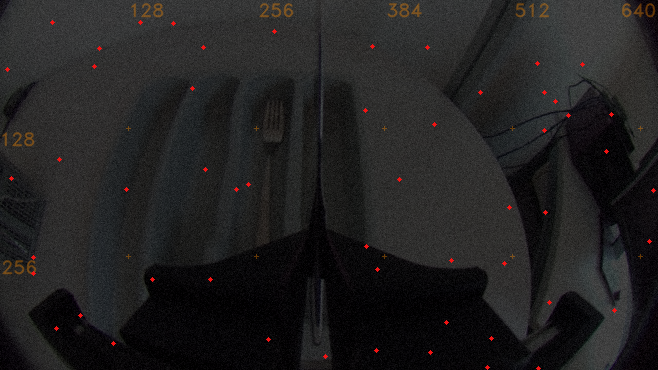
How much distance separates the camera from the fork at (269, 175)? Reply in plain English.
Roughly 24.8 cm.
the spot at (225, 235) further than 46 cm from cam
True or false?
False
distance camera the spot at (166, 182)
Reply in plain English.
Its depth is about 18.9 cm.
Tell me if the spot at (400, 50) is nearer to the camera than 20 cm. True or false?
False
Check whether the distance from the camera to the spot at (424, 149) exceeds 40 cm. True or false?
False
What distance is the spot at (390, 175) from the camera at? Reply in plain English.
It's roughly 27.2 cm from the lens.
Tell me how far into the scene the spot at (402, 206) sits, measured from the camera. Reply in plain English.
25.4 cm from the camera.
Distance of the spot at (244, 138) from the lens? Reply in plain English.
Somewhere near 24.7 cm.
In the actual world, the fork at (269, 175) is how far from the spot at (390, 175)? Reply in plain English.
About 14.0 cm apart.
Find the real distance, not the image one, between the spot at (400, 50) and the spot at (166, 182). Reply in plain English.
Just about 60.0 cm.
